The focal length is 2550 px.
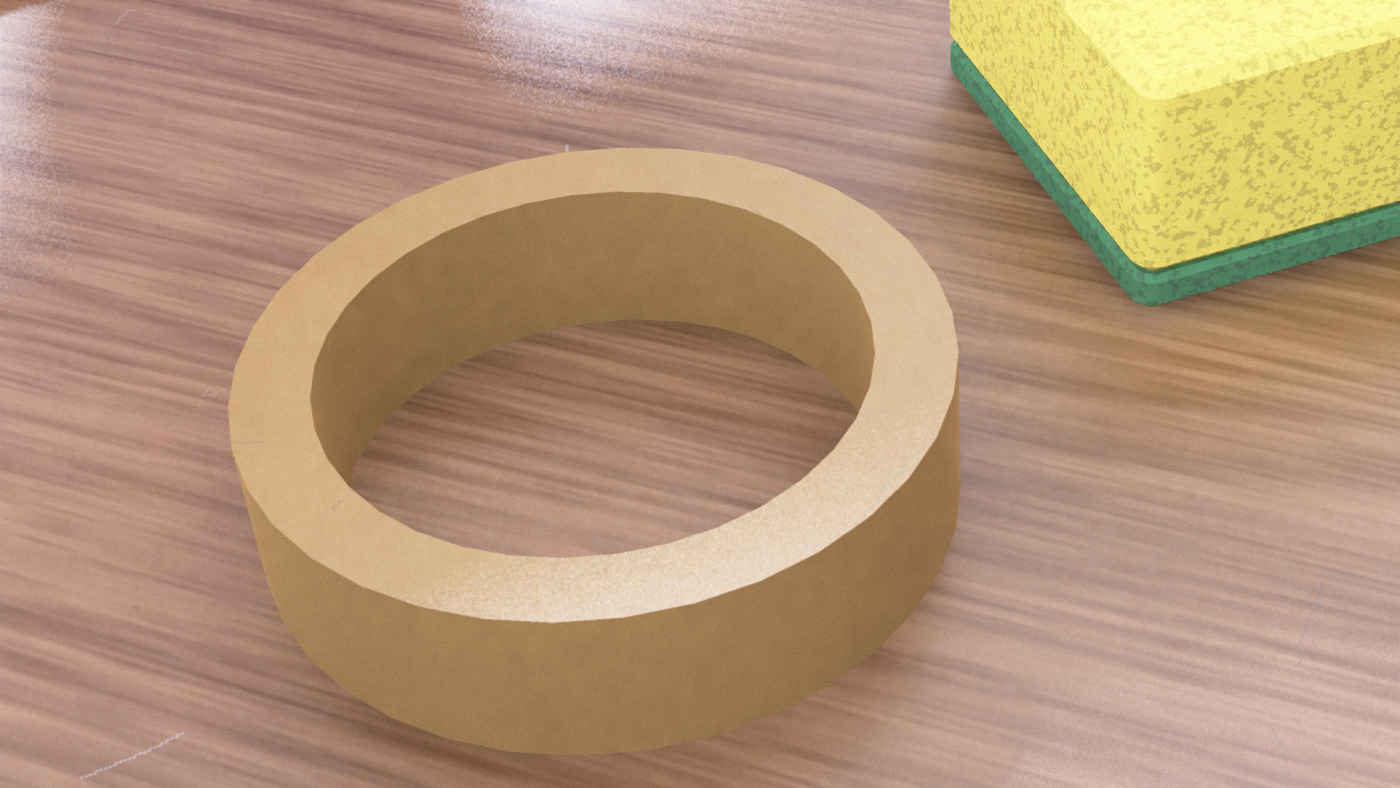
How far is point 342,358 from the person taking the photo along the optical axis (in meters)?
0.357

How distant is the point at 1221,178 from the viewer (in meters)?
0.367

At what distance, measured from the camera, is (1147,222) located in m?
0.368

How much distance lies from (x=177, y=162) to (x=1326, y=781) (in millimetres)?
220

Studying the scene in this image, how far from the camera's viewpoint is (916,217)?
40.1 centimetres

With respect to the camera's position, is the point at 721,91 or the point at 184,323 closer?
the point at 184,323

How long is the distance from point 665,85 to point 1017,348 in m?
0.092

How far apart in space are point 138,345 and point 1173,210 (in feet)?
0.517

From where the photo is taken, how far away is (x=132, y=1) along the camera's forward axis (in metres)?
0.469

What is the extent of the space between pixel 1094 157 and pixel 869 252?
1.74 inches

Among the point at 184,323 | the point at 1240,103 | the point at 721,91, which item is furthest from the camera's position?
the point at 721,91

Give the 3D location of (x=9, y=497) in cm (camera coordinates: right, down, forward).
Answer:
(-9.9, 1.5, 36.7)

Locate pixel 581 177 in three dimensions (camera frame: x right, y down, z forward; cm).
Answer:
(-1.7, -3.2, 37.5)

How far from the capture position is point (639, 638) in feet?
1.011

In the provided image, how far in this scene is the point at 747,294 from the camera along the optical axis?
37.6 centimetres

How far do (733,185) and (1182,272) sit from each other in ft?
0.222

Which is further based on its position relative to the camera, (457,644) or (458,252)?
(458,252)

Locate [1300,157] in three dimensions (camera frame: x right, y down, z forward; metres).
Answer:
(0.087, -0.034, 0.369)

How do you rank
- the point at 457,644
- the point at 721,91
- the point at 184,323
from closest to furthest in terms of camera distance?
the point at 457,644
the point at 184,323
the point at 721,91

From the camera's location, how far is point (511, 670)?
0.312 m

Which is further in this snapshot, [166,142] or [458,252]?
[166,142]

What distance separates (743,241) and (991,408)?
0.043 meters

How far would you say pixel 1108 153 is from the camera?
0.372 metres
